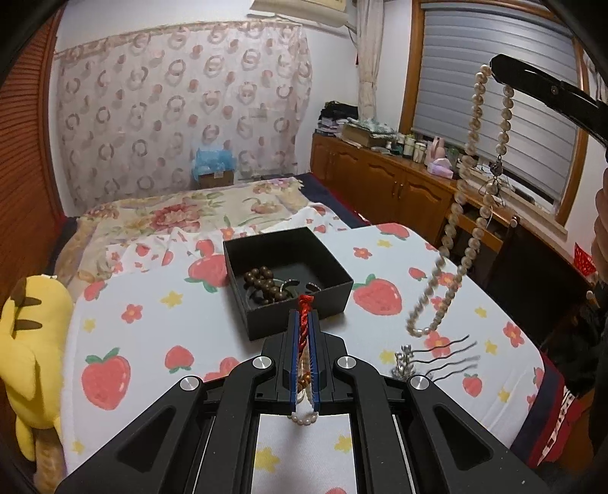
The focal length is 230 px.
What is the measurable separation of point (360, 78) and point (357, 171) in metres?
0.99

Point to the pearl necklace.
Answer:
(458, 198)

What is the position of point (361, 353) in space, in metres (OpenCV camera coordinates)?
(0.066, 0.110, 0.250)

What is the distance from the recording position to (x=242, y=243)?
313mm

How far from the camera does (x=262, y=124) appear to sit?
5.961ft

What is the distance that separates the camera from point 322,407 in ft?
0.22

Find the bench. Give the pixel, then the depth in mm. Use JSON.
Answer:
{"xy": [144, 342], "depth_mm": 221}

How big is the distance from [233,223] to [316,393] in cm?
102.7

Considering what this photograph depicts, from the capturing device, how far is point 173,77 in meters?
1.20

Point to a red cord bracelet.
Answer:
[304, 315]

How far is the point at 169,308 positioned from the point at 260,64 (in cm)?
209.7

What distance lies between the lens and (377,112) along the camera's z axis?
1.82m

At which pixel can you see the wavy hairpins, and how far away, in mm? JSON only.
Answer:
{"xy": [445, 355], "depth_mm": 247}

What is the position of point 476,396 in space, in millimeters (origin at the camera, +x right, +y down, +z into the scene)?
(217, 172, 194)

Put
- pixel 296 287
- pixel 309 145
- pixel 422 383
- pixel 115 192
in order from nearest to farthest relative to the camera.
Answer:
pixel 422 383
pixel 296 287
pixel 115 192
pixel 309 145

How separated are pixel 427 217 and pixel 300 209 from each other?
0.79 meters

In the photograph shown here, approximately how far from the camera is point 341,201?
4.269 feet

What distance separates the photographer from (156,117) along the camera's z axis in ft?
4.37

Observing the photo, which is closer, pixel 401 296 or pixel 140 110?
pixel 401 296

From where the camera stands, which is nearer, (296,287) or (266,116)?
(296,287)

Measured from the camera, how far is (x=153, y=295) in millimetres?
281
